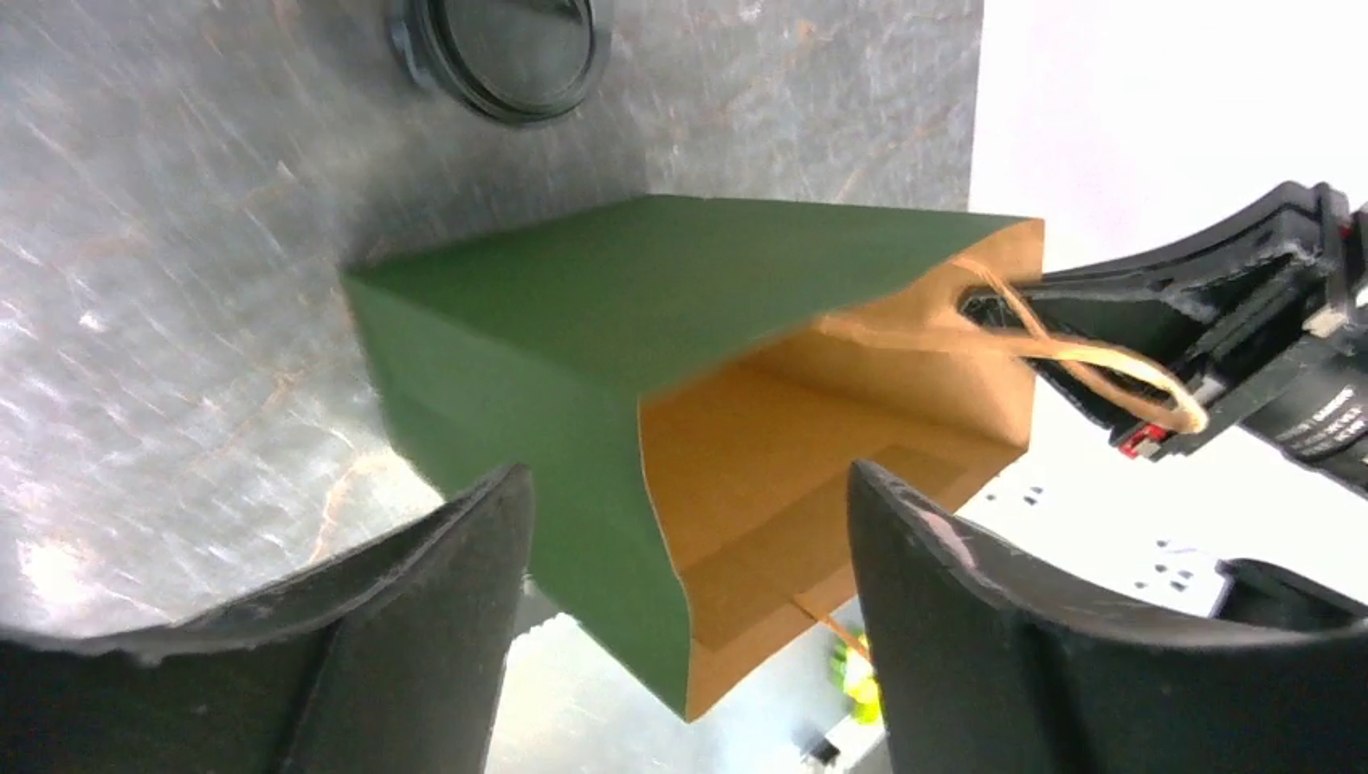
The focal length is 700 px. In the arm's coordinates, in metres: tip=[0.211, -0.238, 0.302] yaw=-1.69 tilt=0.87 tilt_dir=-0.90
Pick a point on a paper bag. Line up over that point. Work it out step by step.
Paper bag: at (596, 347)
Spot straight below the gripper: (333, 298)
Gap right in the image ~ 0.027 m
Gap up in the image ~ 0.008 m (measured in the arm's xy plane; from this camera angle, the point appears below the landing spot)
Image right, in the arm's axes = (cos(yaw), sin(yaw)) = (cos(-1.69), sin(-1.69)) = (-0.119, -0.993)
Image up, in the arm's axes = (-sin(yaw), cos(yaw)) = (0.993, -0.119)
Move = gap right * image right + gap up * image up = 0.027 * (-0.119, -0.993) + 0.008 * (0.993, -0.119) = (0.005, -0.028) m
Target = tip + move = (0.211, -0.238) + (0.005, -0.028) = (0.216, -0.266) m
Length of the move = sqrt(0.005**2 + (-0.028)**2) = 0.028 m
Lined up to begin with (within 0.02 m)? 0.028 >= 0.02, so no
